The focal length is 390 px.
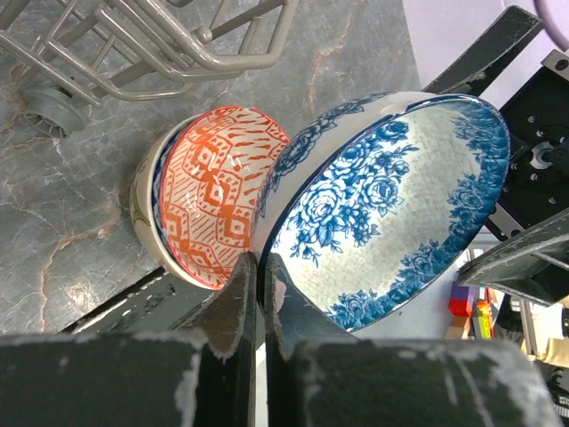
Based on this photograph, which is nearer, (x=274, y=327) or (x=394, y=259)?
(x=274, y=327)

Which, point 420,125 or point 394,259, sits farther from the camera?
point 394,259

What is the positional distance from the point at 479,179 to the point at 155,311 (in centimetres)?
22.9

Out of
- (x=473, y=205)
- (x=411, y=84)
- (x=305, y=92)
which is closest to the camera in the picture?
(x=473, y=205)

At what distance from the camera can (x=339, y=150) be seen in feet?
0.38

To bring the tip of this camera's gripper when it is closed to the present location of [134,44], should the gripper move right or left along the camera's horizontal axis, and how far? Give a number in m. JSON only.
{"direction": "left", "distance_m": 0.044}

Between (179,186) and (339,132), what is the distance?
0.12 meters

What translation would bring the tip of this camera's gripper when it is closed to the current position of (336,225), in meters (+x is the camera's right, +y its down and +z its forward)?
(0.034, -0.013, 0.042)

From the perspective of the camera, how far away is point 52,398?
0.097ft

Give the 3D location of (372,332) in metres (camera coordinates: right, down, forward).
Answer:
(0.116, 0.158, 0.517)

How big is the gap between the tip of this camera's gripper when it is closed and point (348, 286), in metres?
0.07

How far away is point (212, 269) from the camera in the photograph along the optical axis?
0.24 m

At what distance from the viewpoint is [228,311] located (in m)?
0.09

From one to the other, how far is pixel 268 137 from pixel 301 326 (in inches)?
7.81

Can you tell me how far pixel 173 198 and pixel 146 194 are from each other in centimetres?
1.6

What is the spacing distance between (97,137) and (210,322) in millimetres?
218

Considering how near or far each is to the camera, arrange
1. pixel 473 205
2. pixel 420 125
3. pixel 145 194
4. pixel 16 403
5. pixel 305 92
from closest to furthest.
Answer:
pixel 16 403 < pixel 420 125 < pixel 473 205 < pixel 145 194 < pixel 305 92

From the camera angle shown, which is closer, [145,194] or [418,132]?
[418,132]

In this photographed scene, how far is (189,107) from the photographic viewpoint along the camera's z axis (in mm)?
314

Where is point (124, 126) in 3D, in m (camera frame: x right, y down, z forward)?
(-0.114, -0.062, 0.269)

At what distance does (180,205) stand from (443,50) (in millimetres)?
633

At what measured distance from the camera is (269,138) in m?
0.27

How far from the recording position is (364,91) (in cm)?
53.4

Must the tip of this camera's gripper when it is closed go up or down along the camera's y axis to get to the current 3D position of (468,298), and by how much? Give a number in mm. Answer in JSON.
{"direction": "down", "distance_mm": 142}

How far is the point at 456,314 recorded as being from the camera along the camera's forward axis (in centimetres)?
74.3

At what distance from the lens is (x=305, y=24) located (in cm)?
44.0

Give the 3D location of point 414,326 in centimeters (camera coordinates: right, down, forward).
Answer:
(20.7, 18.1, 62.0)
